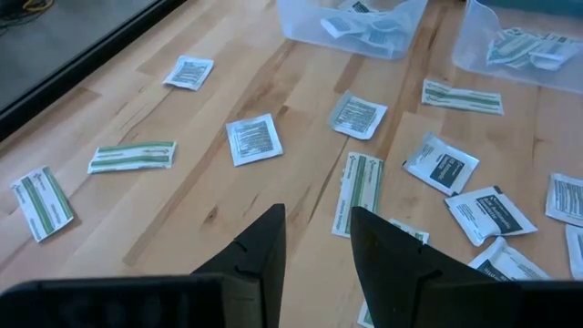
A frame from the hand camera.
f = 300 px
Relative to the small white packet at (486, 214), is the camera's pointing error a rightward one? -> No
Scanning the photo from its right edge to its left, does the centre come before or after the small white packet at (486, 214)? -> After
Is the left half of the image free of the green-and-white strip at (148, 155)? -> No
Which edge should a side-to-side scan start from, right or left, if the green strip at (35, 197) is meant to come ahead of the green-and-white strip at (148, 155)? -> Left
